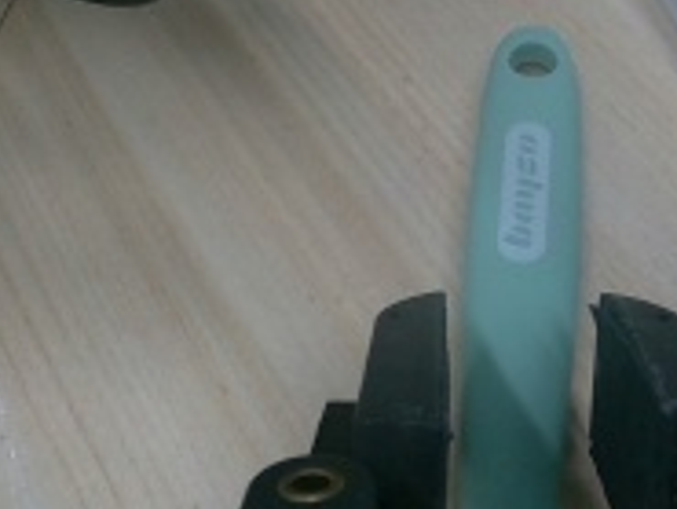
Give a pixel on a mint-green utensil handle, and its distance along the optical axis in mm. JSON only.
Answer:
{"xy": [514, 349], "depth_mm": 92}

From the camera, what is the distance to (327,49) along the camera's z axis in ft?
0.488

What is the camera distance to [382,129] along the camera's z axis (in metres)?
0.139

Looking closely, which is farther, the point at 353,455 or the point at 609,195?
the point at 609,195

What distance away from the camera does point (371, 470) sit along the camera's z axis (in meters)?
0.069

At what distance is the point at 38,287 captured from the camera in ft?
0.446

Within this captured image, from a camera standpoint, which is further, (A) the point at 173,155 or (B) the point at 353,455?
(A) the point at 173,155

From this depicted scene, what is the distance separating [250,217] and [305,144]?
0.016 m

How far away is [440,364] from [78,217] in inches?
3.31

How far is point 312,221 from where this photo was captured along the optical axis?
0.133 m

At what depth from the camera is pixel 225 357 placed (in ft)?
0.410

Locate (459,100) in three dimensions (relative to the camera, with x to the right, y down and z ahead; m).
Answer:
(0.021, -0.027, 0.139)

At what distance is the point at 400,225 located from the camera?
130mm

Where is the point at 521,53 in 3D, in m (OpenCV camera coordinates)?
(0.031, -0.034, 0.134)

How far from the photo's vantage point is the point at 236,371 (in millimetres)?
123

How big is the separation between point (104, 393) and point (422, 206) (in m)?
0.057

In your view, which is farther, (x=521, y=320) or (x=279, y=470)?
(x=521, y=320)

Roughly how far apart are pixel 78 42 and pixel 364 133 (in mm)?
58
